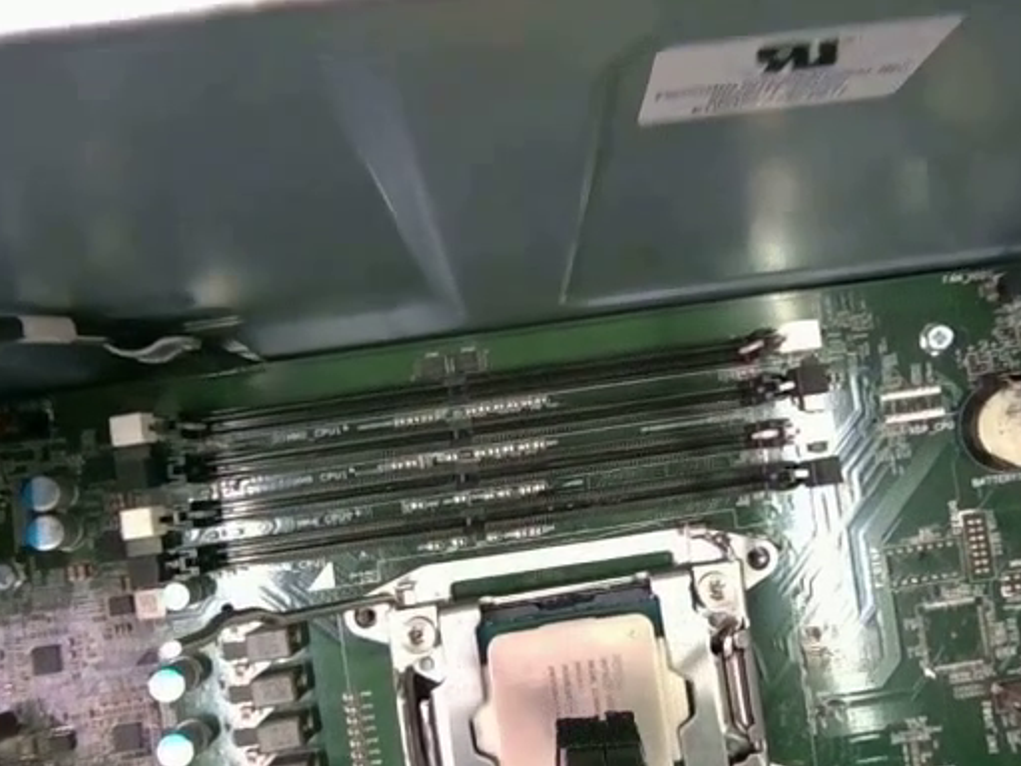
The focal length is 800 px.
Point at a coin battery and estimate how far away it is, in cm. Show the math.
Position in the image: (1014, 421)
Edge pixels: (1012, 380), (1012, 469)
Apparent size = 469 − 380 = 89 px
True size ≈ 2.2 cm
Depth = focal length × true size ÷ apparent size = 800 × 2.2 ÷ 89 = 19.8 cm
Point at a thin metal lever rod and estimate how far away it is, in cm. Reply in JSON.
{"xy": [300, 611], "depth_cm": 18.5}
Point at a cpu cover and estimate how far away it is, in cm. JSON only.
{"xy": [716, 655], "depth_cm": 18.3}
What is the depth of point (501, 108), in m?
0.082
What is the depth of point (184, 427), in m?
0.179
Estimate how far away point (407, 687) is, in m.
0.181
